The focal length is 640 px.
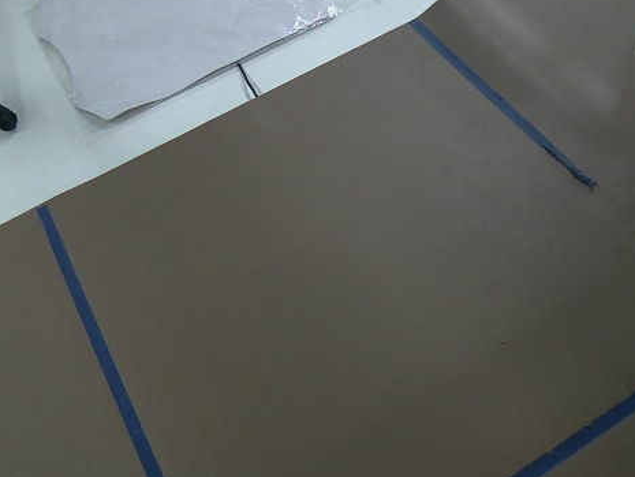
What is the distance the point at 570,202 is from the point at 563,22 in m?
0.21

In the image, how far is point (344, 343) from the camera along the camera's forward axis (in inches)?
18.65

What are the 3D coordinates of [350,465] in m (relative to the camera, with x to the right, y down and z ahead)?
(0.022, 0.153, 0.428)

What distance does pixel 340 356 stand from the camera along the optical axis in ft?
1.54

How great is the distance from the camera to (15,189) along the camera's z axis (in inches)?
28.03

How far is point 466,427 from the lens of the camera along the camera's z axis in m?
0.43

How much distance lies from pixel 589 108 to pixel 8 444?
0.55 m

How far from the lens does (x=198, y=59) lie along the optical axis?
0.79 m

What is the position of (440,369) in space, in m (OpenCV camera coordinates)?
(0.088, 0.094, 0.457)

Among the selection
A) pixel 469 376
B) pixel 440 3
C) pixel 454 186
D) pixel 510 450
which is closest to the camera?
pixel 510 450

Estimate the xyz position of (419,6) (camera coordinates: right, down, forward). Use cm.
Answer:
(13.0, -29.5, 81.3)

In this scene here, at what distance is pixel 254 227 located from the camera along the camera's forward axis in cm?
53.5

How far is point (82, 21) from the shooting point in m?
0.85

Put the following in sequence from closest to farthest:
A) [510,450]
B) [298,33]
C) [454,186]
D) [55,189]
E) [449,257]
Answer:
[510,450]
[449,257]
[454,186]
[55,189]
[298,33]

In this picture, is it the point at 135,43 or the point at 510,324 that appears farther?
the point at 135,43

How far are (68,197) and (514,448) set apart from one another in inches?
16.62

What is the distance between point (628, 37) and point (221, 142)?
398 mm

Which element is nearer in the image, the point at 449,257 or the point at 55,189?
the point at 449,257

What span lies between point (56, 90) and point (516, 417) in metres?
0.66

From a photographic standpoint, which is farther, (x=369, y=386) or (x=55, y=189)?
(x=55, y=189)

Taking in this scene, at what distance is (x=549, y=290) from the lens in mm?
482

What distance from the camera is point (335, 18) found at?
32.01 inches

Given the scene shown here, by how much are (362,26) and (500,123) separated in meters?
0.30
